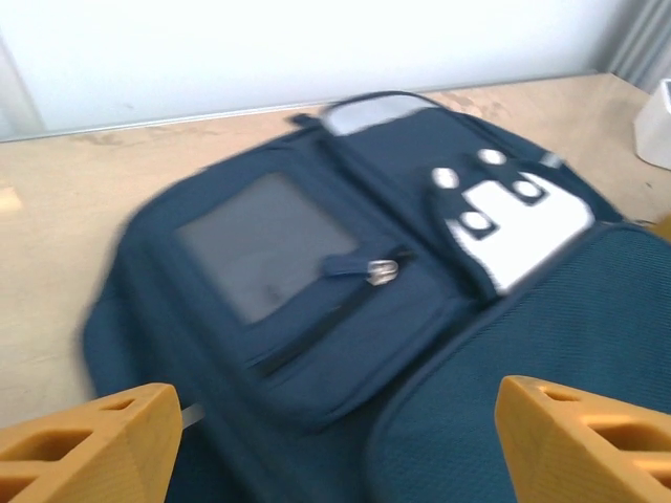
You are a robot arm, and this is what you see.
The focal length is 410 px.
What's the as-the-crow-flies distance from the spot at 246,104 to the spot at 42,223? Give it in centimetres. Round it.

32 centimeters.

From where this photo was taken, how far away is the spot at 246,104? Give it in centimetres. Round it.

57 centimeters.

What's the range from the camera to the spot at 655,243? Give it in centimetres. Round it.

26 centimeters.

